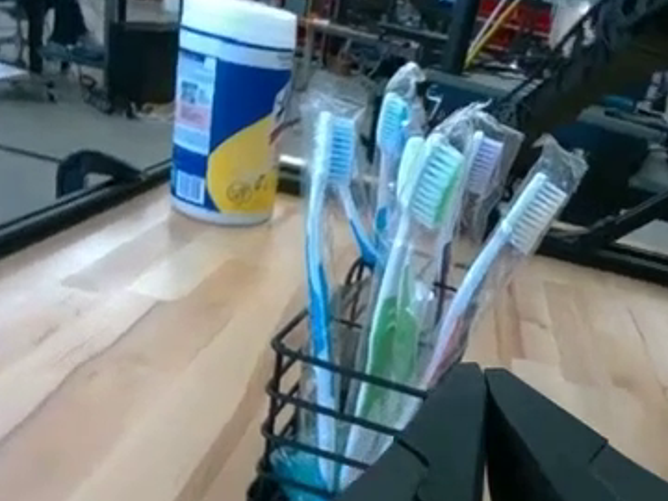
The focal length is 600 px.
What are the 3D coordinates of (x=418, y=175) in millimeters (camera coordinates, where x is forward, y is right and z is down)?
(241, 34, -30)

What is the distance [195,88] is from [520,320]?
0.38 meters

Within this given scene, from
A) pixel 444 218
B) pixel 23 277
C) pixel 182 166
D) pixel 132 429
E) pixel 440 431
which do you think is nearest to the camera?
pixel 440 431

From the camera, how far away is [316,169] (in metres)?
0.29

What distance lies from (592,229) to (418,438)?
2.368 ft

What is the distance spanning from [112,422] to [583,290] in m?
0.49

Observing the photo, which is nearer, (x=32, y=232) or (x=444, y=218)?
(x=444, y=218)

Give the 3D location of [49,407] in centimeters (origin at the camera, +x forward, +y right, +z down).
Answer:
(34.8, -15.3, 8.6)

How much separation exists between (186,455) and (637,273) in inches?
23.47

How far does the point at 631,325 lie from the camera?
22.35 inches

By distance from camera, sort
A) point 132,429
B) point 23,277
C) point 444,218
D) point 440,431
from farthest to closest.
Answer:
1. point 23,277
2. point 132,429
3. point 444,218
4. point 440,431

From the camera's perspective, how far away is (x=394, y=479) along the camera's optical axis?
6.3cm

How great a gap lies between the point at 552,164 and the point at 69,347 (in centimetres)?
31.4

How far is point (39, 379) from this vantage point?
369mm

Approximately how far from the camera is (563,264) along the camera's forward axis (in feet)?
2.29

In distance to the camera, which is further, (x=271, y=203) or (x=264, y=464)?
(x=271, y=203)

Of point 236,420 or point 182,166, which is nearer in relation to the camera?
point 236,420

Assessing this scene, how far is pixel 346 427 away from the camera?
278 millimetres

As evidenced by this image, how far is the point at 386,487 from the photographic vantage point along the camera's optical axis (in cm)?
6.1

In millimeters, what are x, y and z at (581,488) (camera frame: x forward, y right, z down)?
(58, 26, 25)

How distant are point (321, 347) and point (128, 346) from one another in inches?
7.08

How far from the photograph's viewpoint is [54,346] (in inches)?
15.82

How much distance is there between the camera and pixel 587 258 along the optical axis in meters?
0.71
